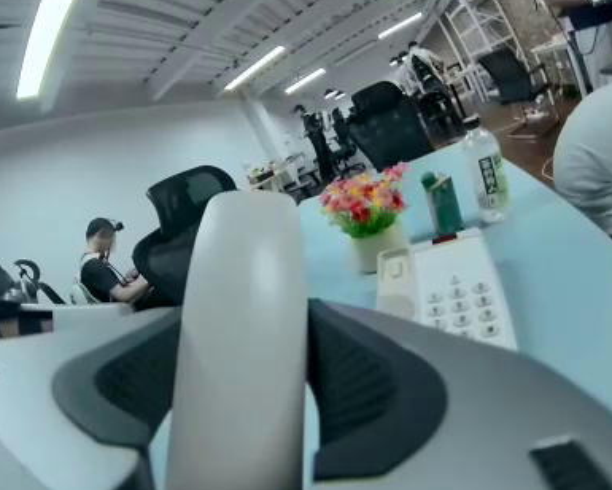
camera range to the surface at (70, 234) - 1.73 metres.
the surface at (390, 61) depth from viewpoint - 3.89 metres.
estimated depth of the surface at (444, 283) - 0.32 metres.
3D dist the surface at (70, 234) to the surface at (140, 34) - 2.35 metres.
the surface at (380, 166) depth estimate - 1.41 metres.
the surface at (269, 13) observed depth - 2.42 metres.
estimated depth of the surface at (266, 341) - 0.09 metres.
